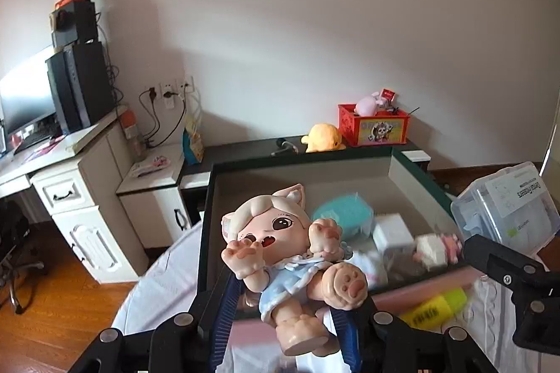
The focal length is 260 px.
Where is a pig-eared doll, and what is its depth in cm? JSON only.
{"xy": [289, 259], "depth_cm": 9.6}
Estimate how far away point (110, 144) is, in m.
0.926
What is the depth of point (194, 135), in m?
1.121
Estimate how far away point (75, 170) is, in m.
0.698
